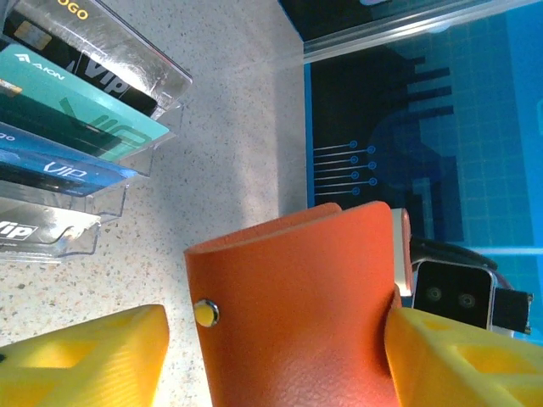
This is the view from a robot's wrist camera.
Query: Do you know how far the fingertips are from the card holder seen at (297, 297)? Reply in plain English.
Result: Something like 1.5 cm.
